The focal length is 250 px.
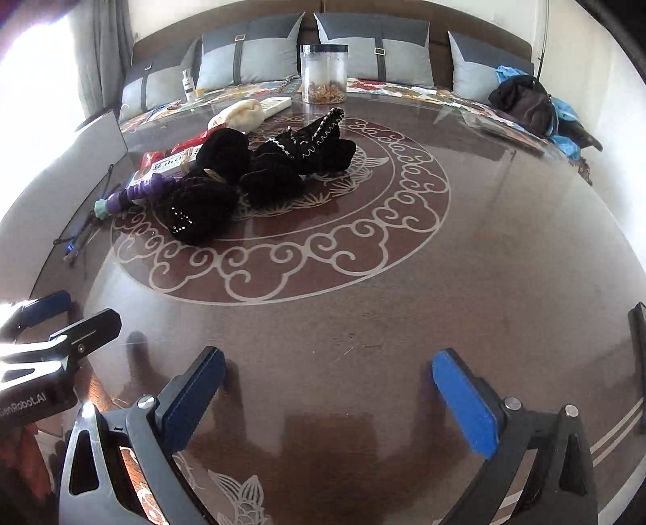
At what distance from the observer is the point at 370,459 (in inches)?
3.42

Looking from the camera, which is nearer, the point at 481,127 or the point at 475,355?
the point at 475,355

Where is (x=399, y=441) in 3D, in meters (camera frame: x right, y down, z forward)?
(0.032, 0.074, 0.091)

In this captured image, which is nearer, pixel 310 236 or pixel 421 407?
pixel 421 407

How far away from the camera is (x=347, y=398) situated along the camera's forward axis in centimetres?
10.4

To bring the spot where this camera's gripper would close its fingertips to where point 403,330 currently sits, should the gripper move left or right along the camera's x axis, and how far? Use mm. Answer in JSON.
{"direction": "right", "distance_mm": 38}

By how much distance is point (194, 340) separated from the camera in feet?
0.392

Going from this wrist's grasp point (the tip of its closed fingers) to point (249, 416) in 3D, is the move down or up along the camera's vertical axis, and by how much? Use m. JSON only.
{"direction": "down", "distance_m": 0.028}

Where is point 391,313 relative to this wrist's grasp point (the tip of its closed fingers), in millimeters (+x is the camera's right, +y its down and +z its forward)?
(33, -17, 1)

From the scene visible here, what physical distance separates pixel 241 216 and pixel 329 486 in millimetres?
180

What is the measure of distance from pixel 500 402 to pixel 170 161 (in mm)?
312

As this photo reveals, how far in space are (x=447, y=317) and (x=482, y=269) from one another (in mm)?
53

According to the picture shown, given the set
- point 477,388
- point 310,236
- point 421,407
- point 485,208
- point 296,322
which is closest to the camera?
point 477,388

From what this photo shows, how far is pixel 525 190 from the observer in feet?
0.719

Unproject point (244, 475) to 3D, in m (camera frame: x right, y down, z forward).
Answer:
(-0.037, 0.089, 0.081)

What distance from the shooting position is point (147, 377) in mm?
104

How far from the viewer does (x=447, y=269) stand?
148 mm

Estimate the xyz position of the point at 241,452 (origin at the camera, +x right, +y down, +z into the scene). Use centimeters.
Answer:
(-3.9, 7.9, 8.8)

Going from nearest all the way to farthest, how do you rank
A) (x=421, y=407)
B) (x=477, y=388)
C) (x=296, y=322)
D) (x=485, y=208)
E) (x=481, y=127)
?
(x=477, y=388) → (x=421, y=407) → (x=296, y=322) → (x=485, y=208) → (x=481, y=127)

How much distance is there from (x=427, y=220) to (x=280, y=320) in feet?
0.421

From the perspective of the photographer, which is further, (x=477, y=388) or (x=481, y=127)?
(x=481, y=127)

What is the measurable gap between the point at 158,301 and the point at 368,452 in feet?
0.486

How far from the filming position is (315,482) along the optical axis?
0.264ft

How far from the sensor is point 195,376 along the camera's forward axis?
0.083 metres

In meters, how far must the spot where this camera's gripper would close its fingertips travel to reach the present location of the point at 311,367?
0.019

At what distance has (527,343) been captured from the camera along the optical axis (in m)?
0.114

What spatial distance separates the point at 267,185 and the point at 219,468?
173mm
